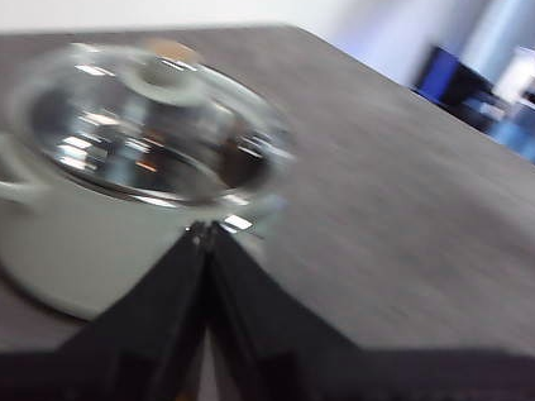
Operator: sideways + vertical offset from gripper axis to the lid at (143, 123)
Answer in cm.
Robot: Left: 5.0 centimetres, then down: 8.7 centimetres.
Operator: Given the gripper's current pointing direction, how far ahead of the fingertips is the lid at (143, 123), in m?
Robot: 0.320 metres.
